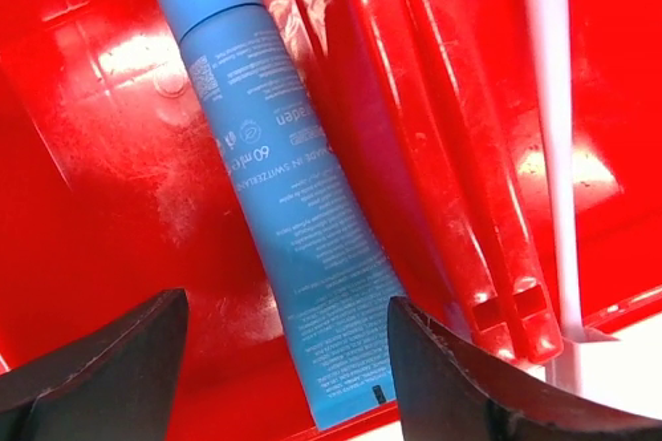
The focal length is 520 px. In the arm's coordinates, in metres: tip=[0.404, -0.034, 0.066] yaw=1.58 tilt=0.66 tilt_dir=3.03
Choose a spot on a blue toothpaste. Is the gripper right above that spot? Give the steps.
Blue toothpaste: pixel (280, 214)
Spot straight below the gripper: (283, 292)
Error right in the picture ~ -0.001 m
Error up in the picture ~ 0.024 m
Picture right, in the arm's axes = (cos(yaw), sin(yaw)) = (cos(1.58), sin(1.58)) = (-0.009, 1.000)
Picture up, in the arm's axes = (-sin(yaw), cos(yaw)) = (-1.000, -0.009)
Move = error right * picture right + error up * picture up = -0.001 * (-0.009, 1.000) + 0.024 * (-1.000, -0.009) = (-0.024, -0.001) m
Goal = tip + move = (0.404, -0.034) + (-0.024, -0.001) = (0.380, -0.035) m
Distance to move = sqrt((-0.024)**2 + (-0.001)**2) = 0.024 m
Lined up (within 0.02 m)? 0.024 >= 0.02, so no
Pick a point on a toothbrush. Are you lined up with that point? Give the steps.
Toothbrush: pixel (551, 120)
Spot straight below the gripper: (283, 292)
Error right in the picture ~ 0.083 m
Error up in the picture ~ 0.052 m
Picture right, in the arm's axes = (cos(yaw), sin(yaw)) = (cos(1.58), sin(1.58)) = (-0.009, 1.000)
Picture up, in the arm's axes = (-sin(yaw), cos(yaw)) = (-1.000, -0.009)
Move = error right * picture right + error up * picture up = 0.083 * (-0.009, 1.000) + 0.052 * (-1.000, -0.009) = (-0.053, 0.083) m
Goal = tip + move = (0.404, -0.034) + (-0.053, 0.083) = (0.351, 0.049) m
Distance to move = sqrt((-0.053)**2 + 0.083**2) = 0.098 m
Lined up (within 0.02 m)? 0.098 >= 0.02, so no
